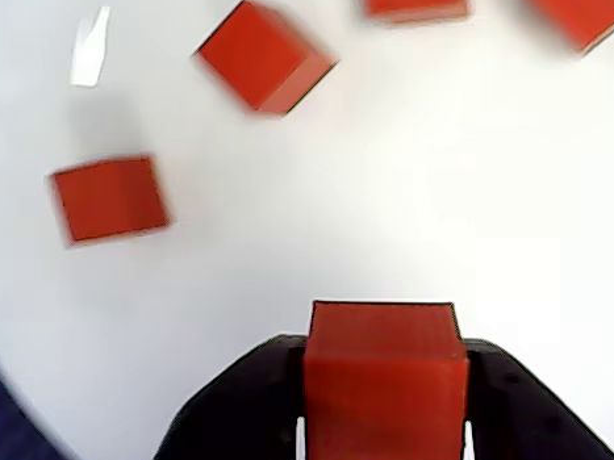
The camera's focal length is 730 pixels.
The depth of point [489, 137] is 18.4 centimetres.
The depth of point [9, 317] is 24.0 centimetres.
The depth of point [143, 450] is 23.1 centimetres.
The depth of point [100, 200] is 19.4 centimetres.
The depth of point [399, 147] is 19.3 centimetres.
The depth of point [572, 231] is 18.0 centimetres.
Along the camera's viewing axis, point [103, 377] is 23.5 centimetres out.
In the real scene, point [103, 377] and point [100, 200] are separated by 7.2 centimetres, point to point.
